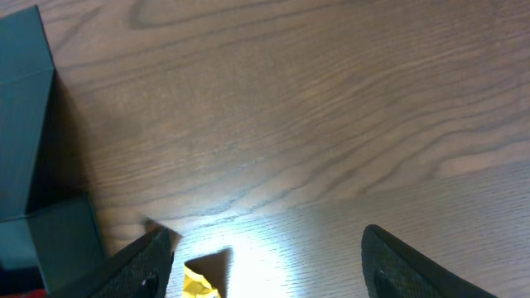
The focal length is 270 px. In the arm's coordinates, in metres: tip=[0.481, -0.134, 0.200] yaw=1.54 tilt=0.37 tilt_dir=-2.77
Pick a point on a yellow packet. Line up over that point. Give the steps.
Yellow packet: at (199, 285)
Going straight down, the gripper lands at: (291, 162)
Gap right in the image ≈ -0.104 m
Gap up in the image ≈ -0.147 m
Image right, in the arm's axes = (cos(yaw), sin(yaw)) = (cos(1.54), sin(1.54)) = (0.031, 1.000)
Image up, in the arm's axes = (-sin(yaw), cos(yaw)) = (-1.000, 0.031)
Move = gap right · image right + gap up · image up = -0.104 · (0.031, 1.000) + (-0.147) · (-1.000, 0.031) = (0.144, -0.109) m
Goal = tip + move = (0.481, -0.134) + (0.144, -0.109) = (0.625, -0.243) m
Distance to move = √(0.144² + (-0.109)²) = 0.181 m
Lined up to begin with (within 0.02 m)? 0.181 ≥ 0.02, so no
